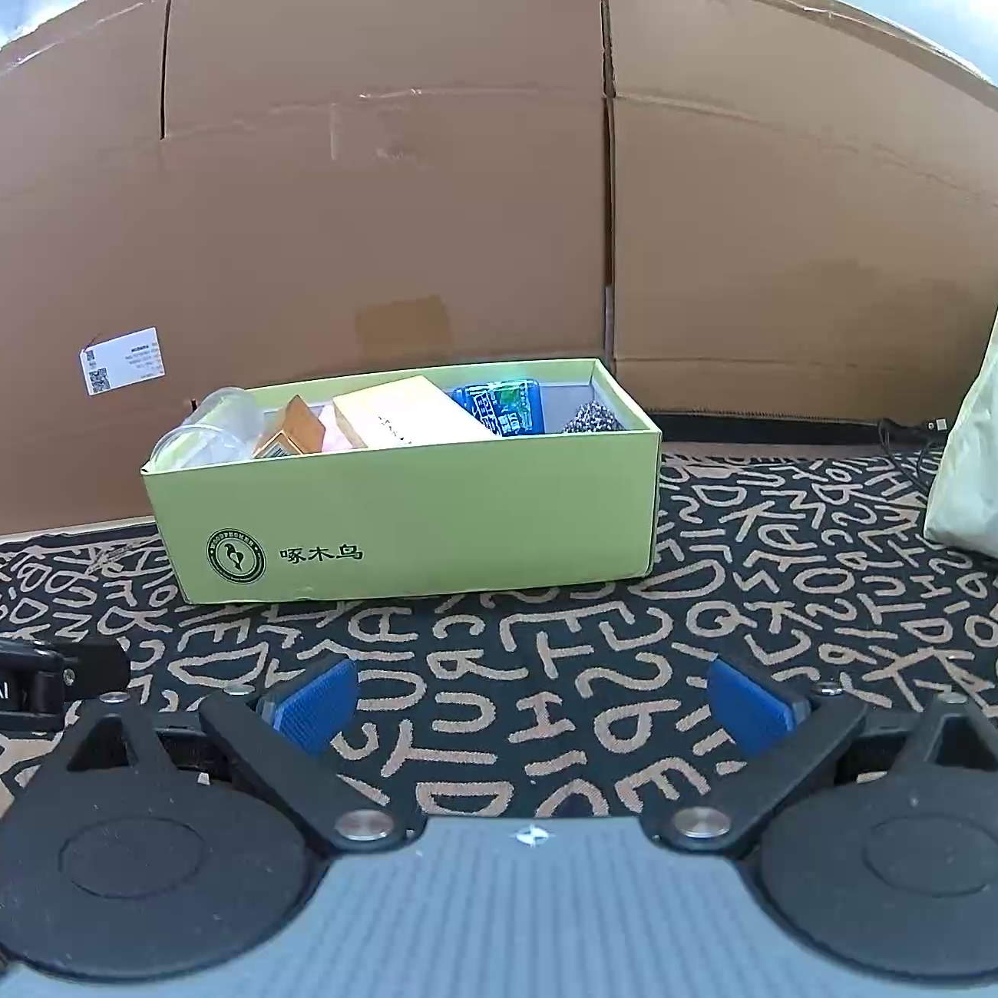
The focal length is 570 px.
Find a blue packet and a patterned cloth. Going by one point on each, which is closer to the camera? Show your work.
Blue packet: pixel (507, 407), depth: about 35.6 cm
Patterned cloth: pixel (520, 705), depth: about 23.0 cm
Depths: 23.0 < 35.6
Closer: patterned cloth
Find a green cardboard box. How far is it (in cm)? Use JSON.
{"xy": [558, 507], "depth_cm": 26.9}
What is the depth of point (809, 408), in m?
0.426
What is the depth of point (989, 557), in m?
0.303
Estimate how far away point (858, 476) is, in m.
0.414
